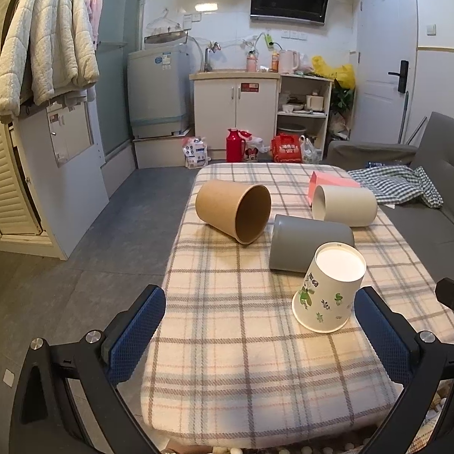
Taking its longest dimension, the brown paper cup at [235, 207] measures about 116 millimetres.
